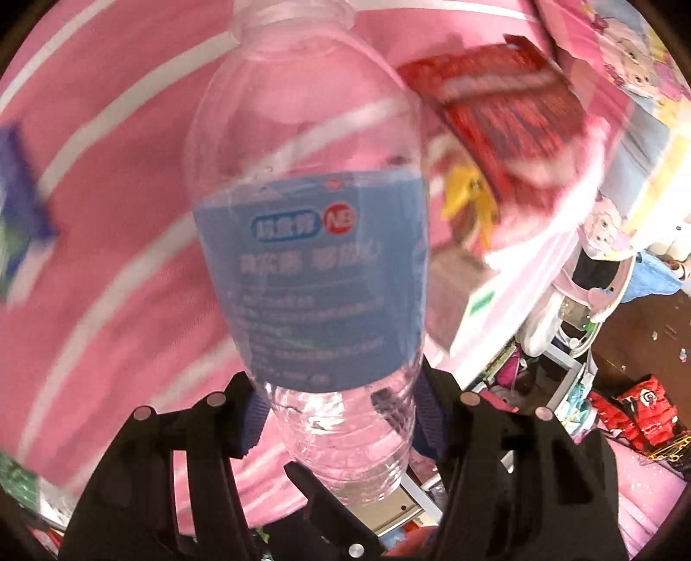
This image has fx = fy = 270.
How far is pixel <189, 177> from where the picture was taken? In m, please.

0.088 m

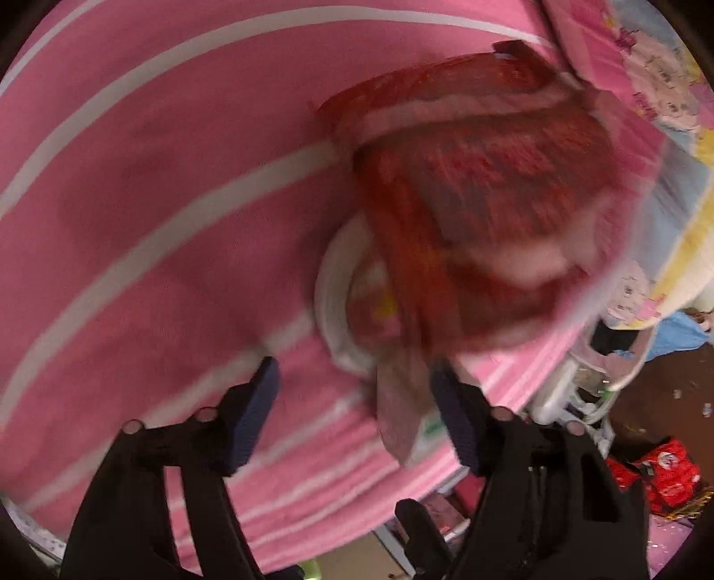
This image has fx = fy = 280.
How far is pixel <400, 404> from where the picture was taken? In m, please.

0.131 m

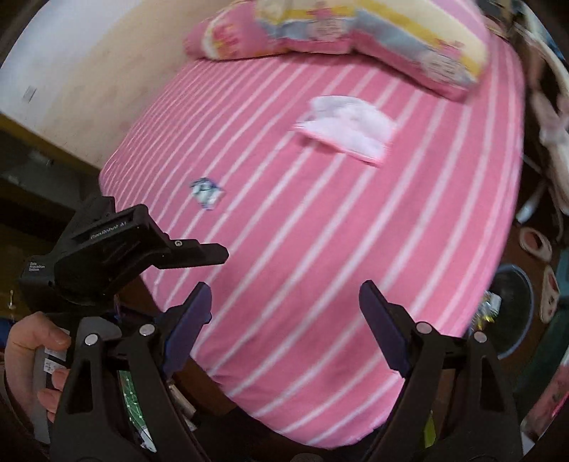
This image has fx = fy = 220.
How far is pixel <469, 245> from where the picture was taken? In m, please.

0.269 m

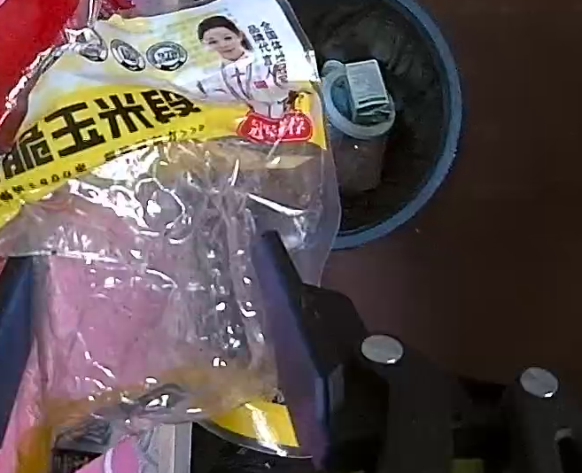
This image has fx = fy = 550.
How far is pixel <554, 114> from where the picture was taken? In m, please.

0.759 m

